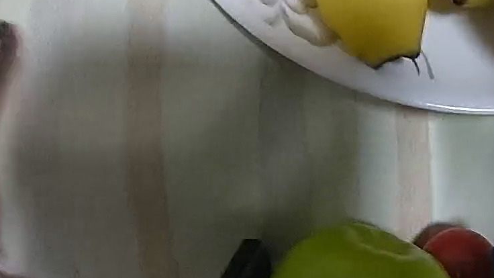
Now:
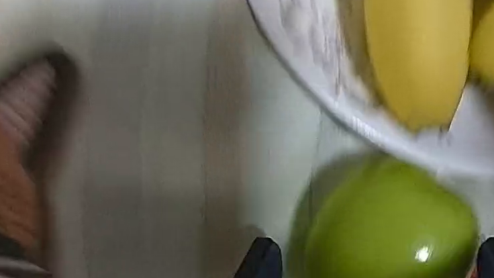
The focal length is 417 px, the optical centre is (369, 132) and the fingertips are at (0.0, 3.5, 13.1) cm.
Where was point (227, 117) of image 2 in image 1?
[151, 63]
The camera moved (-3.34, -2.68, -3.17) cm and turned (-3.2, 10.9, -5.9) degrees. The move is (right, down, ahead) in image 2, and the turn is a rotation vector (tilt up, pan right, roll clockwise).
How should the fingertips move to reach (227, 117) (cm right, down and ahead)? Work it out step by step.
In image 1: (151, 63)
Lens distortion: too large to triangulate
Depth by eye ≈ 11.9 cm
Right of the camera ≈ -4.2 cm
Down from the camera ≈ -0.5 cm
From the fingertips = (right, down, depth) - fingertips = (-4.2, -0.5, 11.9) - (0.0, 3.5, 13.1) = (-4.2, -4.0, -1.2) cm
Between the fingers? no
